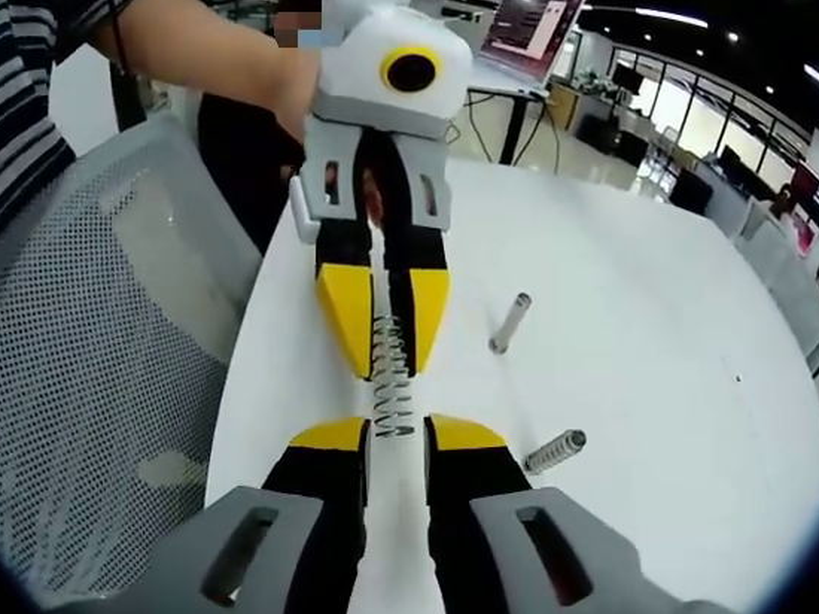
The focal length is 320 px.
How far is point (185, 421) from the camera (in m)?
0.176
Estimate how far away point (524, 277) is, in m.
0.308
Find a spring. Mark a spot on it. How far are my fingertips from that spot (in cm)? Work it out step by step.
Where the fingertips would meet: at (396, 426), depth ~ 12.5 cm
Spring: at (389, 361), depth ~ 12.7 cm
Ahead = object depth - fingertip depth = 12.7 - 12.5 = 0.2 cm
Right of the fingertips ~ -0.3 cm
Down from the fingertips ~ -2.9 cm
Straight-line distance = sqrt(ahead**2 + right**2 + down**2) = sqrt(0.2**2 + (-0.3)**2 + (-2.9)**2) = 2.9 cm
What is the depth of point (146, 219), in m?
0.176
